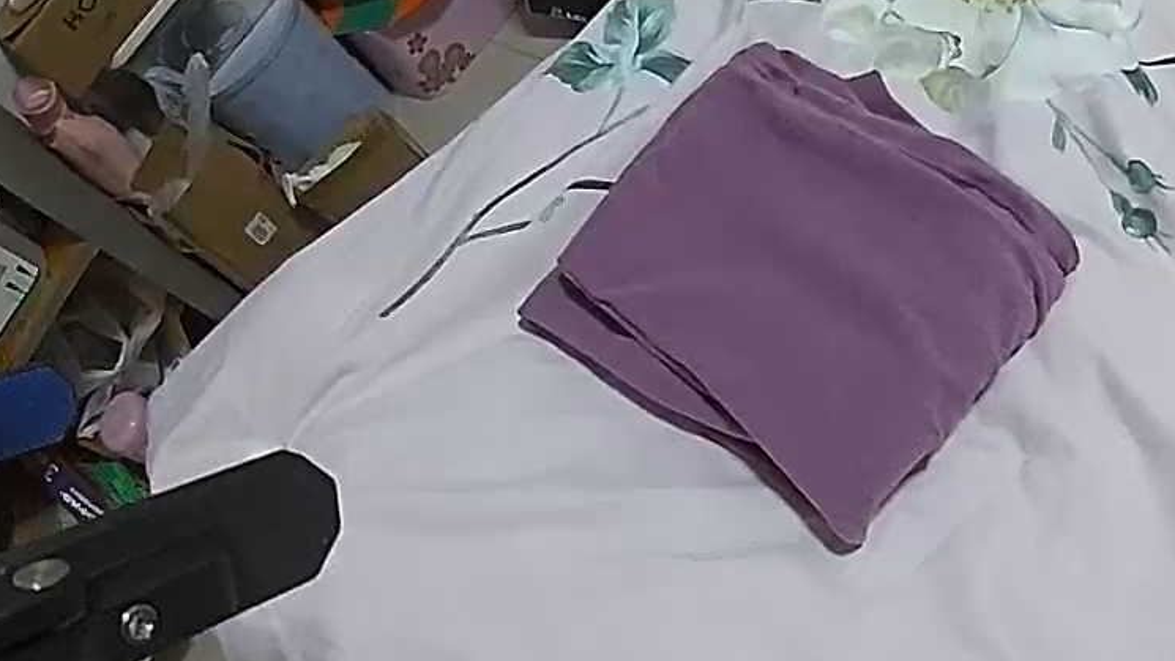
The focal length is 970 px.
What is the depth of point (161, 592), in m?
0.097
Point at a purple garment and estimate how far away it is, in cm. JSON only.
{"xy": [805, 278], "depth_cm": 43.5}
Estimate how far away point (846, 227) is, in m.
0.433
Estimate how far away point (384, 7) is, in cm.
105.7
